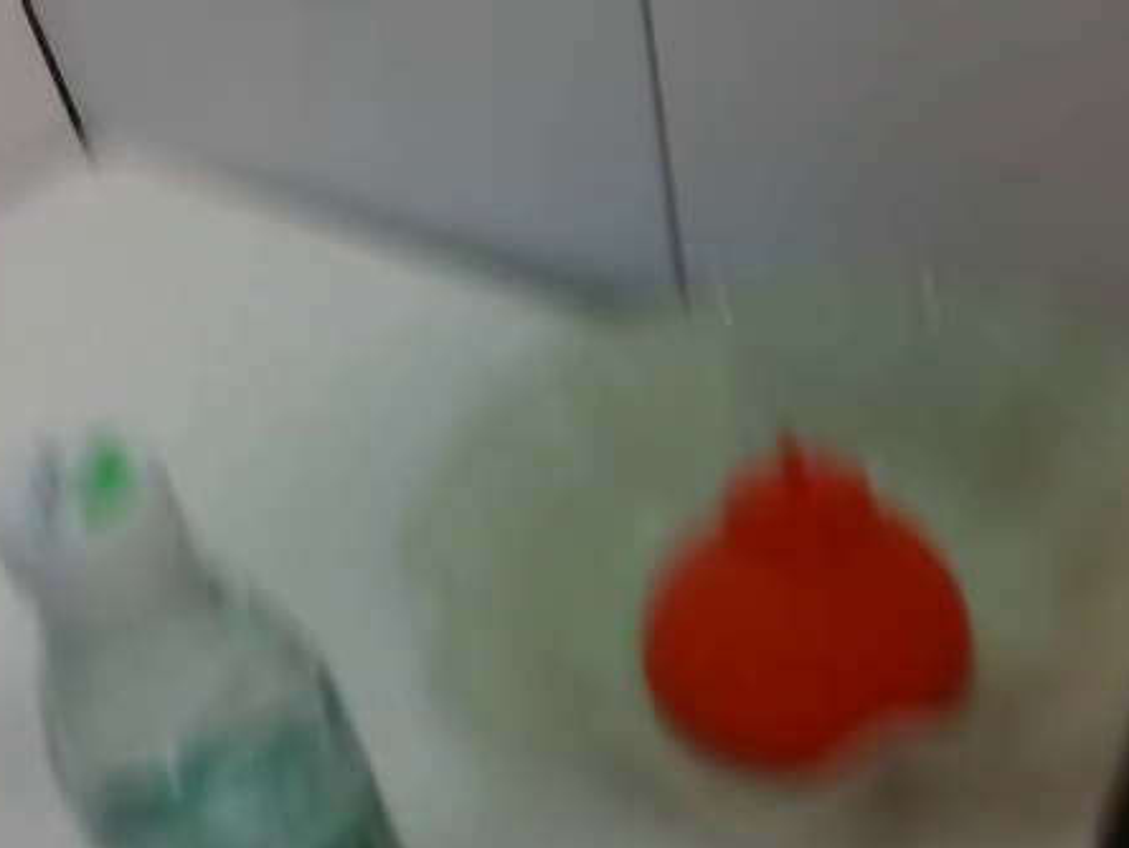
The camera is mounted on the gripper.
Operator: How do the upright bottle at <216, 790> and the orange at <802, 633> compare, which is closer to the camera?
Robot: the upright bottle
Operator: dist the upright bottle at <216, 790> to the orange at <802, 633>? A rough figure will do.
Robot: 16 centimeters
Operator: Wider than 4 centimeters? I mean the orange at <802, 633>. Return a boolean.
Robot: true
